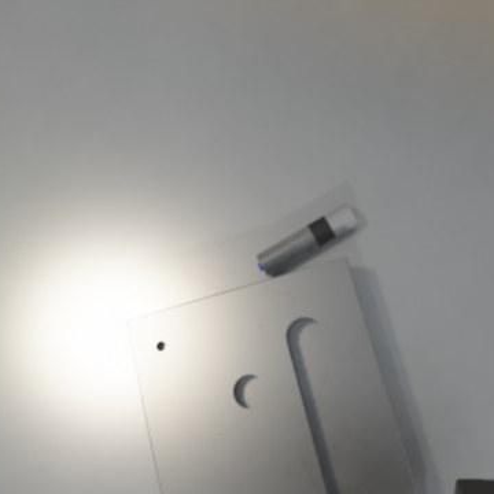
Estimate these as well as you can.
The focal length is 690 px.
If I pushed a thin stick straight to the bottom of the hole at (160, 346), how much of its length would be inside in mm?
5 millimeters

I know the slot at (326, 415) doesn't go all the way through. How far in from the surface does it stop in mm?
8 millimeters

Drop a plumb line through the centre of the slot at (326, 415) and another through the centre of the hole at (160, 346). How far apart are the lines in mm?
71 millimeters

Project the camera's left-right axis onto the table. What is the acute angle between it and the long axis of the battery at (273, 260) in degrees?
29 degrees

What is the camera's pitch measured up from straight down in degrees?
17 degrees

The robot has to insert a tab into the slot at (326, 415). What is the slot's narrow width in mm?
15 millimeters

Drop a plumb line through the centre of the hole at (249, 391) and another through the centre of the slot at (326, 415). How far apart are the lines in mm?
31 millimeters

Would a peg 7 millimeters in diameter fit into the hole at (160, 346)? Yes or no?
no

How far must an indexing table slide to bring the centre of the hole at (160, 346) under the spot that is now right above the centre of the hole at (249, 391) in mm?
40 millimeters

